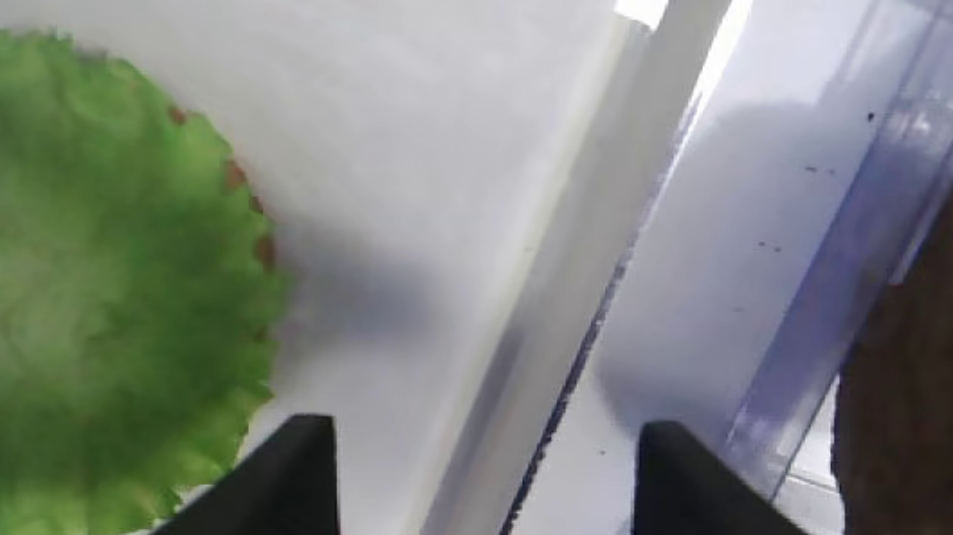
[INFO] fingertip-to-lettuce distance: 4.3 in
